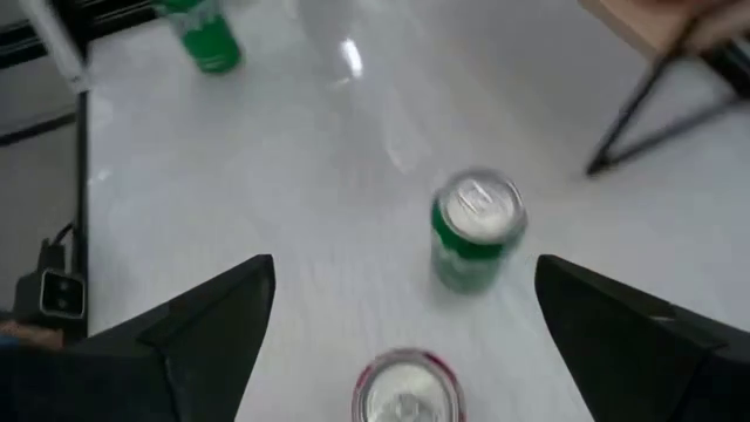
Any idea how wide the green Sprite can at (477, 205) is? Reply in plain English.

The real width of the green Sprite can at (477, 205) is roughly 58 millimeters.

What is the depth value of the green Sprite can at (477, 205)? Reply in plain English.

Along the camera's viewing axis, the green Sprite can at (477, 205) is 253 millimeters out.

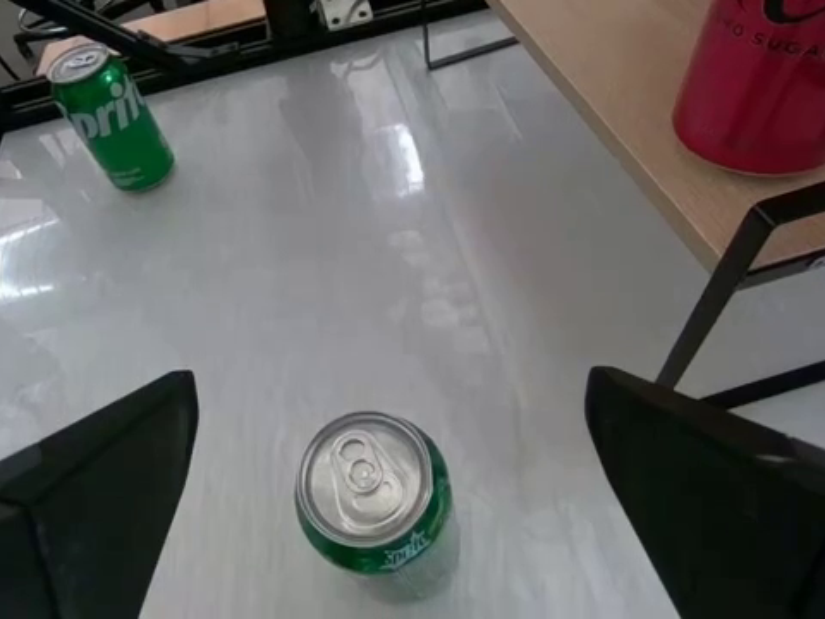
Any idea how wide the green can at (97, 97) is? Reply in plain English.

The real width of the green can at (97, 97) is roughly 61 millimeters.

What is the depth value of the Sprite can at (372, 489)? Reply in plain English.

Along the camera's viewing axis, the Sprite can at (372, 489) is 218 millimeters out.

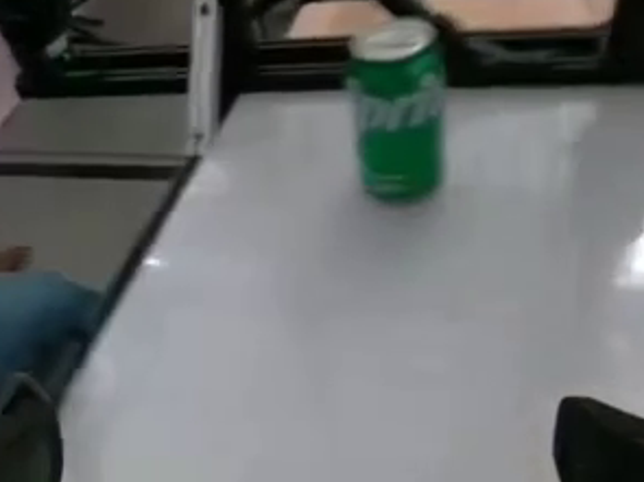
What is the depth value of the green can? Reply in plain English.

Along the camera's viewing axis, the green can is 478 millimeters out.

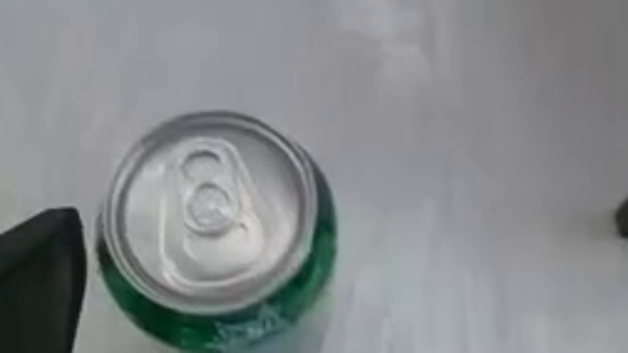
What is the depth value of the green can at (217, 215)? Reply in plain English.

Along the camera's viewing axis, the green can at (217, 215) is 205 millimeters out.

